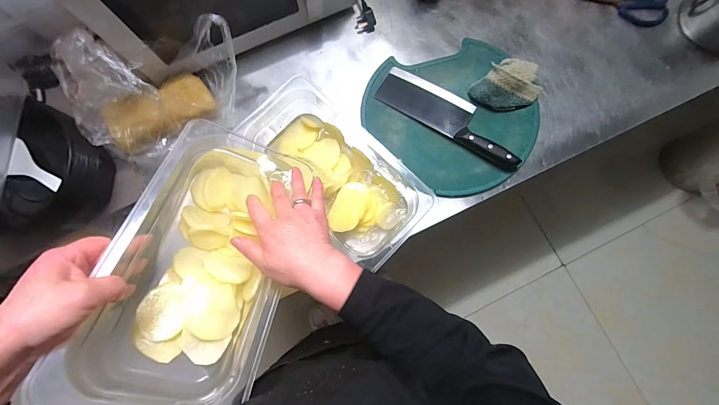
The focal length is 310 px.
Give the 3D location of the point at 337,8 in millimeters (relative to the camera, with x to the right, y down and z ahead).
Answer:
(-45, -402, 644)

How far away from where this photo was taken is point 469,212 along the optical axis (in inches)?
48.36

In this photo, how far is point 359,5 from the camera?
0.64m

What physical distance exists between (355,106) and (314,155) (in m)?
0.14

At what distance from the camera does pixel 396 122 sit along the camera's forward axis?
60.5 centimetres

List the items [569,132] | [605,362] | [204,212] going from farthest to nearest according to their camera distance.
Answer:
1. [605,362]
2. [569,132]
3. [204,212]

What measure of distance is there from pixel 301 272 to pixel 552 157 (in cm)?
53.1

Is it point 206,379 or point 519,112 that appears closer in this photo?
point 206,379

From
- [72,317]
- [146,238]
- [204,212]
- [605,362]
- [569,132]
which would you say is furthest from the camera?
[605,362]

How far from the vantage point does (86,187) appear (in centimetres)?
53.1

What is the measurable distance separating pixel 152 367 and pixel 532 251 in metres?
1.37

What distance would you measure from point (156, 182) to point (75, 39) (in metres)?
0.28

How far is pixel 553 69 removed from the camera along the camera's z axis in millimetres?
619

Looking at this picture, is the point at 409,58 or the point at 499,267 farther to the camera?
the point at 499,267

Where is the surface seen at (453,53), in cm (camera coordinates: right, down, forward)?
(18.9, -30.0, 62.4)

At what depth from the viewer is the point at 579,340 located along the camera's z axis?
51.61 inches

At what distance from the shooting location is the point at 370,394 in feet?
0.82

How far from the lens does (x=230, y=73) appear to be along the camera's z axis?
1.840ft

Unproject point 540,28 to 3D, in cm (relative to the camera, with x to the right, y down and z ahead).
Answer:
(37.2, -35.8, 63.7)

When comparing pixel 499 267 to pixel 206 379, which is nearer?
pixel 206 379

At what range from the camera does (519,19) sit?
2.115 feet

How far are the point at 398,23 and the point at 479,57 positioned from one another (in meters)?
0.18

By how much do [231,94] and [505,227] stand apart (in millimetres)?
1137
